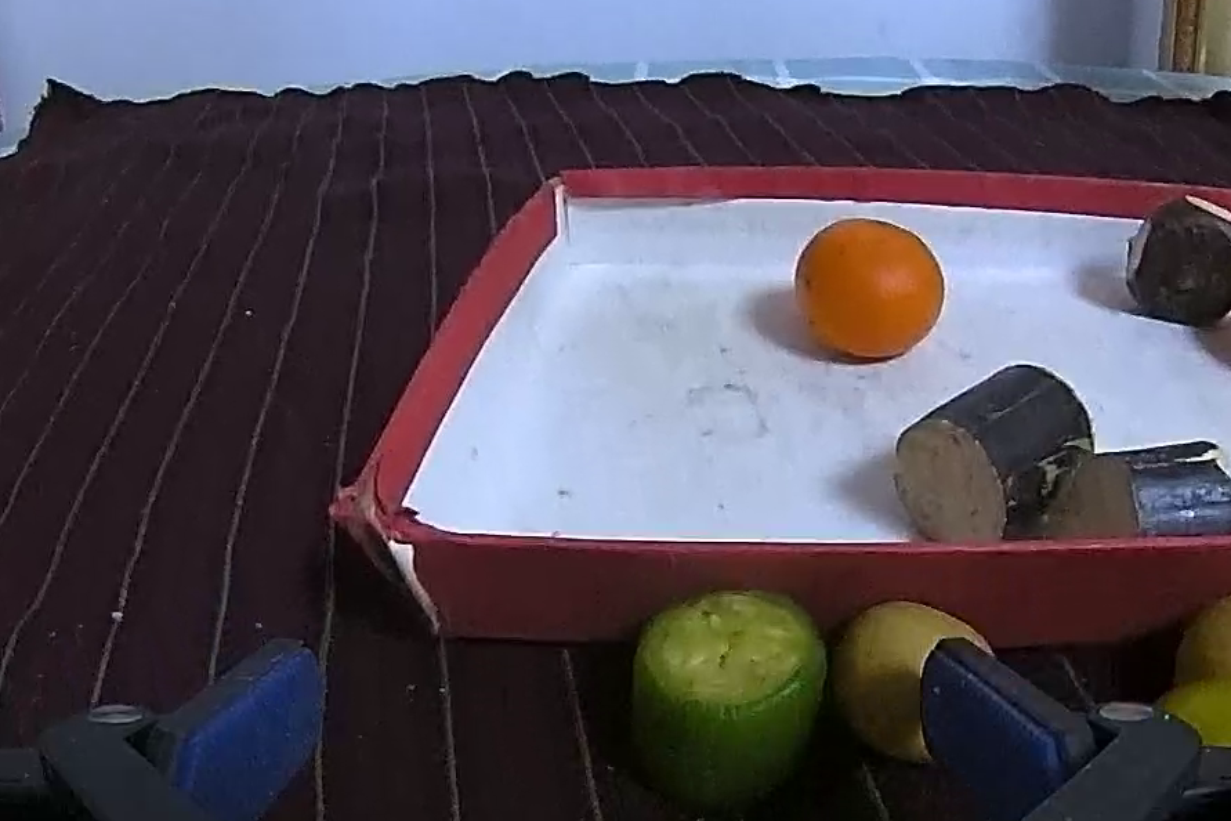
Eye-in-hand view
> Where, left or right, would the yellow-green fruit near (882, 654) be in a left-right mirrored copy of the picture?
left
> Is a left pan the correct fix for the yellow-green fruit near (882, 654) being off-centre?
no
